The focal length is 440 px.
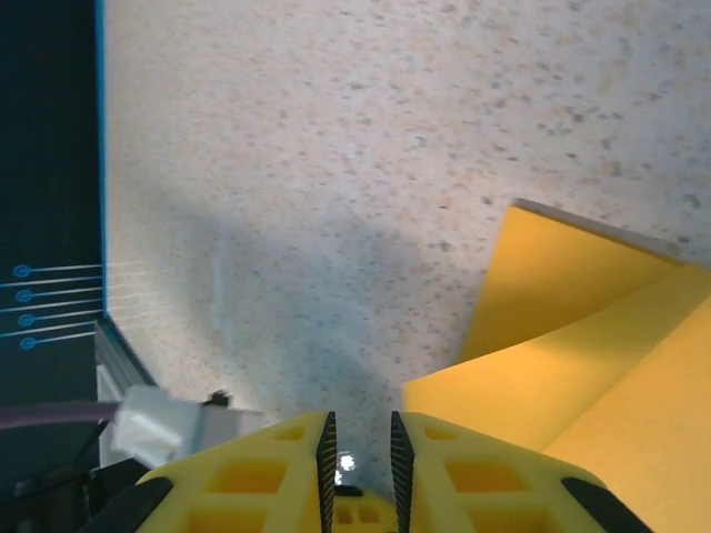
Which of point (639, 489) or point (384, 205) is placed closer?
point (639, 489)

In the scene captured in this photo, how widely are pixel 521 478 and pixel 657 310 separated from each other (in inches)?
3.69

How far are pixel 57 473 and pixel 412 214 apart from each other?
41.1 cm

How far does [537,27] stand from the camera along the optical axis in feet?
0.48

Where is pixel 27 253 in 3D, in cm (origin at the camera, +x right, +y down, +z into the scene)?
(-44.6, -2.3, 58.2)

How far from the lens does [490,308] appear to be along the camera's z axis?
0.17 meters

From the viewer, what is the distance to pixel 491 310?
0.550ft

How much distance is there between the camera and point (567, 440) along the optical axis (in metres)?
0.15

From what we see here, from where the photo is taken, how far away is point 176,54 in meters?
0.36

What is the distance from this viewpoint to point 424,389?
0.631 feet

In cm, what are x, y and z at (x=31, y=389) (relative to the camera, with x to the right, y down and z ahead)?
(-48.3, 17.6, 63.8)

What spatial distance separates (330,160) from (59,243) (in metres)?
0.55

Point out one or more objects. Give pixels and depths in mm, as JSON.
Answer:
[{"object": "plane", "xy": [578, 355], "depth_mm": 145}]

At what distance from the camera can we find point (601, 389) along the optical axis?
14.0cm

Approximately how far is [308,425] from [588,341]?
0.344ft

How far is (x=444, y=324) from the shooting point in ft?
0.60

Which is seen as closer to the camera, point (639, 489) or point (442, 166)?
point (639, 489)
